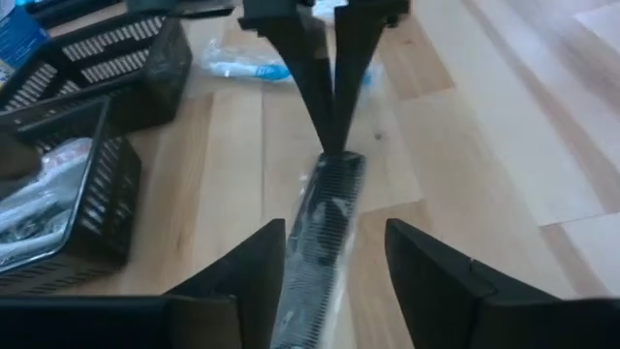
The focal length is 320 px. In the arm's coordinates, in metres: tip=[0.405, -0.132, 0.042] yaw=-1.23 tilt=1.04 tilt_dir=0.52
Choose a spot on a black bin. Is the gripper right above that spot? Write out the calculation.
Black bin: pixel (121, 58)
Where the gripper would land: (366, 285)
Gap right in the picture ~ -0.213 m
Gap up in the picture ~ 0.234 m
Picture right, in the arm's axes = (cos(yaw), sin(yaw)) = (cos(-1.23), sin(-1.23)) = (0.334, -0.942)
Picture up, in the arm's axes = (-sin(yaw), cos(yaw)) = (0.942, 0.334)
Move = gap right * picture right + gap up * picture up = -0.213 * (0.334, -0.942) + 0.234 * (0.942, 0.334) = (0.149, 0.279) m
New position = tip + move = (0.405, -0.132) + (0.149, 0.279) = (0.554, 0.147) m
Distance to move = sqrt(0.149**2 + 0.279**2) = 0.316 m
Lined up (within 0.02 m)? 0.316 >= 0.02, so no
